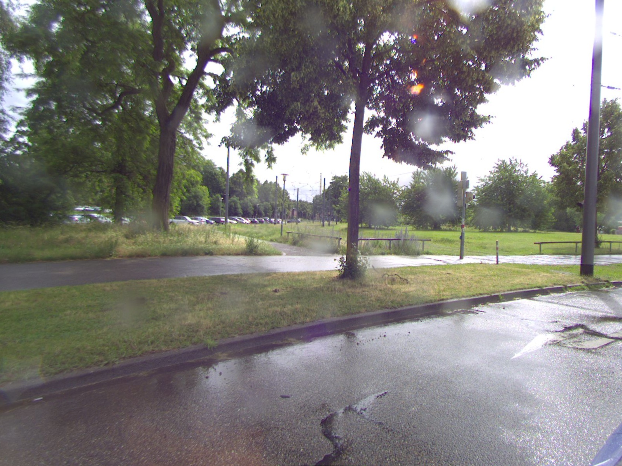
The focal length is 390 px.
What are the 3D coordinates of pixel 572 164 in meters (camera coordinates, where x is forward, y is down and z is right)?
(24.43, -4.33, 17.08)

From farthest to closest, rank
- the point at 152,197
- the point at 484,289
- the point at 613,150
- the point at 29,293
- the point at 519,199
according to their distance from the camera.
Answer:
1. the point at 519,199
2. the point at 613,150
3. the point at 152,197
4. the point at 484,289
5. the point at 29,293

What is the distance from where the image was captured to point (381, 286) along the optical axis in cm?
817

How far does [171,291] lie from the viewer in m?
7.39

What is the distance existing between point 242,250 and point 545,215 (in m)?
47.4

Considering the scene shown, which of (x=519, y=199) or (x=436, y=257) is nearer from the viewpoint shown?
(x=436, y=257)

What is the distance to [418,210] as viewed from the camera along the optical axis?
56.9 m

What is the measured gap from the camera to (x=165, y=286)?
7910 mm

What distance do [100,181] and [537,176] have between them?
49689 millimetres

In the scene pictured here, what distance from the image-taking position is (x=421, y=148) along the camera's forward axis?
9.00m

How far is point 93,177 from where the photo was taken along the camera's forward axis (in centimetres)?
2195

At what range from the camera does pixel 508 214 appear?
1882 inches

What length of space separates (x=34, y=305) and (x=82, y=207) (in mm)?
18929

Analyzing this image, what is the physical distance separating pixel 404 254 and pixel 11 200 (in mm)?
19522

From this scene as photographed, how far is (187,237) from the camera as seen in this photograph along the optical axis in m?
15.0

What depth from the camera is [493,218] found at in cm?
5085

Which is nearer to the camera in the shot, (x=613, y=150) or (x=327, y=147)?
(x=327, y=147)

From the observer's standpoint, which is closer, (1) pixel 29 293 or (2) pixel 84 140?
(1) pixel 29 293

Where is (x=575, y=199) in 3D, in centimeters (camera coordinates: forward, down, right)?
(2513, -217, 1774)

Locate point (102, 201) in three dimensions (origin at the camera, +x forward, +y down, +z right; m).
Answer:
(21.67, -1.65, -11.38)

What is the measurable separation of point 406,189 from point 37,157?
45.3 meters

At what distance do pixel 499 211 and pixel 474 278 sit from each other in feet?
145

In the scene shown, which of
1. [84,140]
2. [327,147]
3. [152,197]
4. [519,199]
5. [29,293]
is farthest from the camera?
[519,199]
